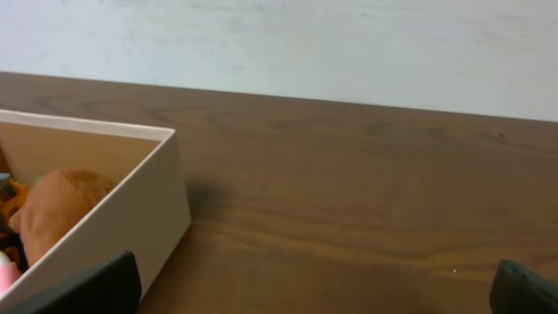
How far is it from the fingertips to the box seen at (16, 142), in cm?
36.0 cm
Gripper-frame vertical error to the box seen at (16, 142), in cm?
Down 5.9 cm
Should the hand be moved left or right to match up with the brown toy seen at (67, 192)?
Left
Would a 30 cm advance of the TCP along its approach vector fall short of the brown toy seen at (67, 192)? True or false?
False
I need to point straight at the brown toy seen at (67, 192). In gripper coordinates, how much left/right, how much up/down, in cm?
Left 16.4 cm, then down 5.5 cm
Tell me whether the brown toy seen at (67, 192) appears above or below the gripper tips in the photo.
Above
